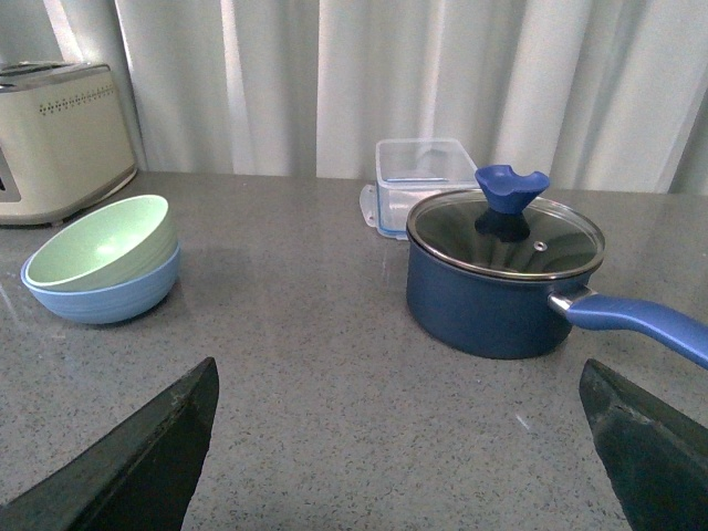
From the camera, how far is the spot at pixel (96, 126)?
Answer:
65.9 centimeters
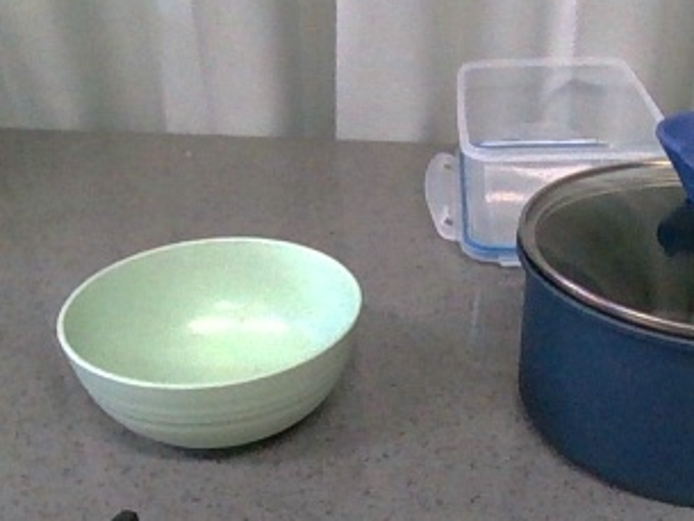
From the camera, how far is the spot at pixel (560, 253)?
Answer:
38.0 centimeters
